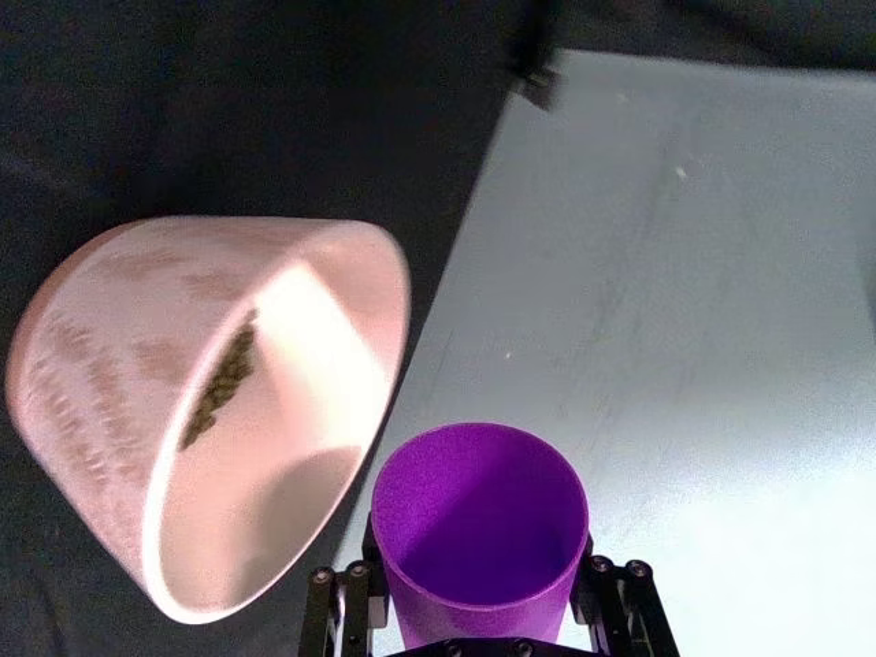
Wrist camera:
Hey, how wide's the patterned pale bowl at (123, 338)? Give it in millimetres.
About 118 mm
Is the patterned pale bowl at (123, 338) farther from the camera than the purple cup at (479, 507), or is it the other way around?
The purple cup
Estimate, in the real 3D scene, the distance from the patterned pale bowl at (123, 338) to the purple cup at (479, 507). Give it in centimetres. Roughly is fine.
About 11 cm
